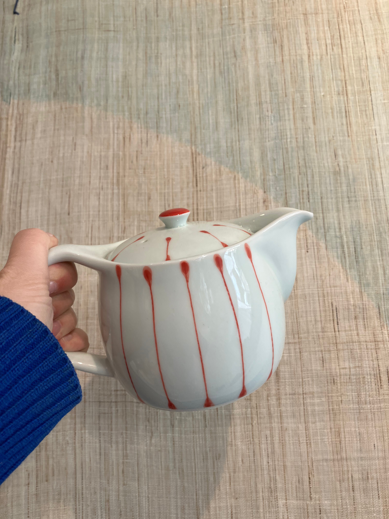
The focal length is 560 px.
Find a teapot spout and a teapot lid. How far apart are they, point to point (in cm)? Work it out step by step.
Teapot spout: pixel (277, 240), depth ≈ 35.3 cm
Teapot lid: pixel (177, 239), depth ≈ 34.1 cm
Gap in the image plane ≈ 6.2 cm
Depth gap = 35.3 - 34.1 = 1.2 cm
Total distance = √(gap in the image plane² + depth gap²) = √(6.2² + 1.2²) = 6.3 cm
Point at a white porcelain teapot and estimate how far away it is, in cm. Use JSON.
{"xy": [192, 307], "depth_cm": 32.2}
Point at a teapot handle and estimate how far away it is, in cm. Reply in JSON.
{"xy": [95, 263], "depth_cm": 35.1}
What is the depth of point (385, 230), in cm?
47.4
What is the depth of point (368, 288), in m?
0.467
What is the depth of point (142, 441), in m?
0.470
